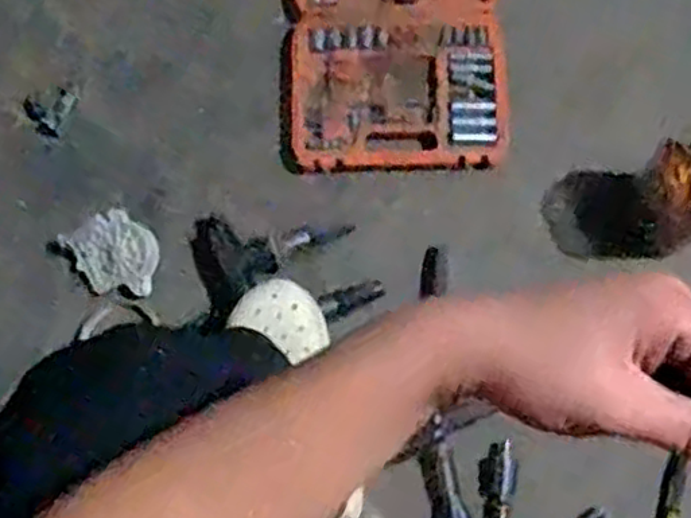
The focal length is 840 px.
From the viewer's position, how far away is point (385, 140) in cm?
98.0

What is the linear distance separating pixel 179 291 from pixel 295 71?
0.287 m

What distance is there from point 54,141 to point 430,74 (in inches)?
18.20

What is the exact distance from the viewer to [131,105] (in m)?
1.057

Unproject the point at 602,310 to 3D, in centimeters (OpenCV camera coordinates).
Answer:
(9.3, 1.9, 29.9)

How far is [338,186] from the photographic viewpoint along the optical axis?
968mm

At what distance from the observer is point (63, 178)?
105.7 centimetres

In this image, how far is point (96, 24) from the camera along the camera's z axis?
1.082 meters

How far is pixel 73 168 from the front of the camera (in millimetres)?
1054

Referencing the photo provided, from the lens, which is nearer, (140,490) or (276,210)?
(140,490)

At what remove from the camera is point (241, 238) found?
96.9 centimetres

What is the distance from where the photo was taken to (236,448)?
315 mm

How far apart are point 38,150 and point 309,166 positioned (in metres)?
0.347

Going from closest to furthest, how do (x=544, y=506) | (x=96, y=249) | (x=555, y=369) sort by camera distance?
1. (x=555, y=369)
2. (x=544, y=506)
3. (x=96, y=249)

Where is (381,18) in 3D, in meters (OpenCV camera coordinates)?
(0.045, -0.287, 1.019)

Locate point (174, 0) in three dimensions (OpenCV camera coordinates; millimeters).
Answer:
(-208, -316, 1070)

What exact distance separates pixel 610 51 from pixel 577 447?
46.2 centimetres

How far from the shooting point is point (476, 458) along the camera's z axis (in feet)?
2.861

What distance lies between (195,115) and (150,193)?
11.0cm

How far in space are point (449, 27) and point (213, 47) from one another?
0.943 ft

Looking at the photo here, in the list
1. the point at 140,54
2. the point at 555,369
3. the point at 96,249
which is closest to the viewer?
the point at 555,369

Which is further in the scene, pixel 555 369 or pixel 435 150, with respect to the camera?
pixel 435 150

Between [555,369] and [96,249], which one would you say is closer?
[555,369]
